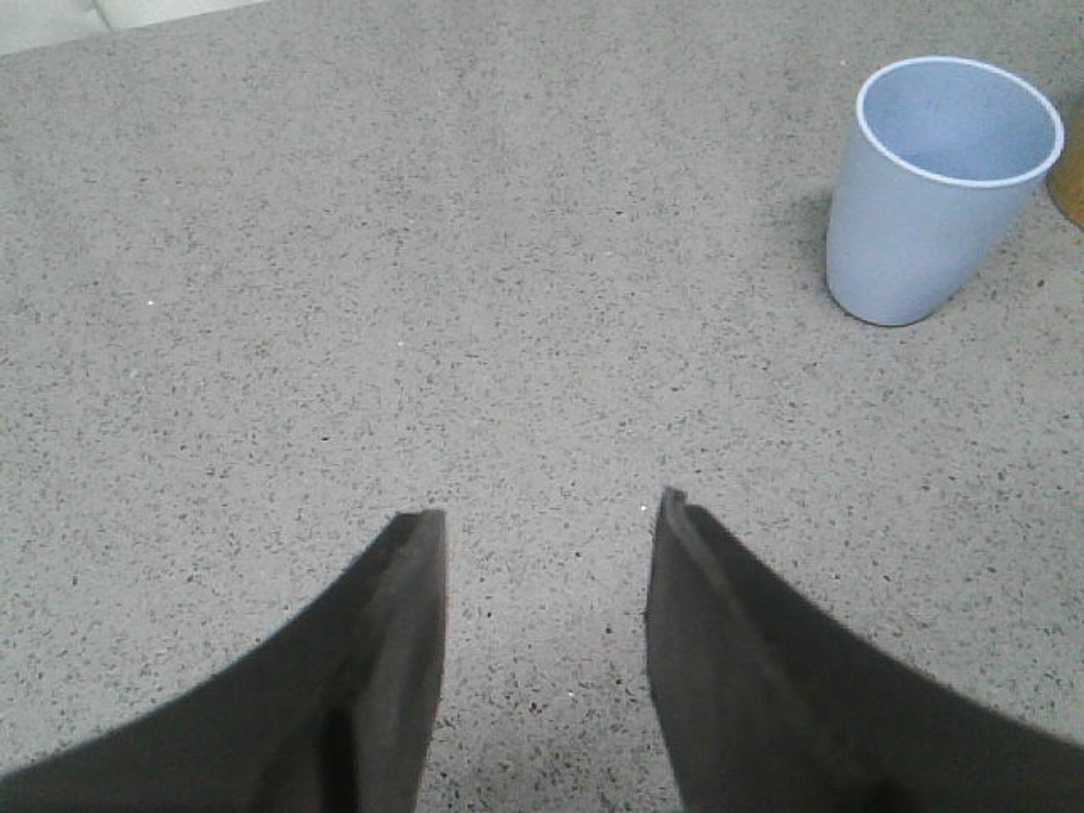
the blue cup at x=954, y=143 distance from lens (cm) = 37.7
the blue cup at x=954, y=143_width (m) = 0.073
